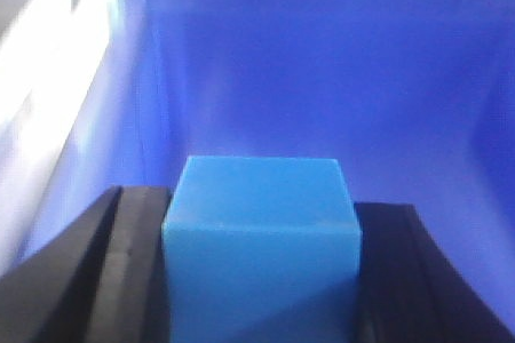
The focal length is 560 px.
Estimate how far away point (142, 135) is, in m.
0.430
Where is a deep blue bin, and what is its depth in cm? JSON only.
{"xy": [379, 18], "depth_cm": 49.2}
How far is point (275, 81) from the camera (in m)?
0.526
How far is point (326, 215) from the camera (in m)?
0.099
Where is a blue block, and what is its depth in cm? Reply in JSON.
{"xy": [262, 231], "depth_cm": 9.6}
